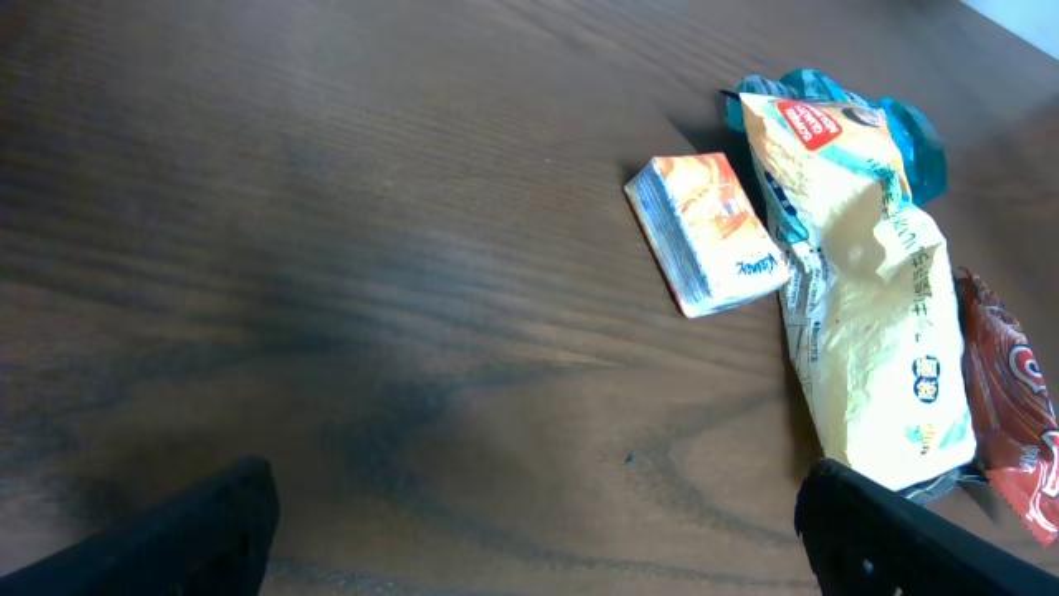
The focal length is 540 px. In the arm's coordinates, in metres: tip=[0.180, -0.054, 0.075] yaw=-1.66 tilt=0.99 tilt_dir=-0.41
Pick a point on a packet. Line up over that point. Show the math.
Packet: at (722, 264)
Where the gripper would land: (410, 520)
Offset right in the image ≈ 0.119 m
Offset up in the image ≈ 0.106 m
Image right, in the arm's axes = (cos(yaw), sin(yaw)) = (cos(-1.66), sin(-1.66)) = (-0.089, -0.996)
Image up, in the arm's axes = (-sin(yaw), cos(yaw)) = (0.996, -0.089)
Move = offset right · image right + offset up · image up = 0.119 · (-0.089, -0.996) + 0.106 · (0.996, -0.089) = (0.095, -0.128) m
Goal = tip + move = (0.180, -0.054) + (0.095, -0.128) = (0.275, -0.182) m
Length of the move = √(0.095² + (-0.128)²) = 0.159 m
Already lined up (within 0.02 m)? 0.159 ≥ 0.02, so no
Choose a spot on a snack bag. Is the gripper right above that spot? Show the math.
Snack bag: at (869, 295)
Where the gripper would land: (410, 520)
Offset right in the image ≈ 0.188 m
Offset up in the image ≈ 0.098 m
Image right, in the arm's axes = (cos(yaw), sin(yaw)) = (cos(-1.66), sin(-1.66)) = (-0.089, -0.996)
Image up, in the arm's axes = (-sin(yaw), cos(yaw)) = (0.996, -0.089)
Move = offset right · image right + offset up · image up = 0.188 · (-0.089, -0.996) + 0.098 · (0.996, -0.089) = (0.081, -0.196) m
Goal = tip + move = (0.180, -0.054) + (0.081, -0.196) = (0.261, -0.250) m
Length of the move = √(0.081² + (-0.196)²) = 0.212 m
Lined up (within 0.02 m)? 0.212 ≥ 0.02, so no
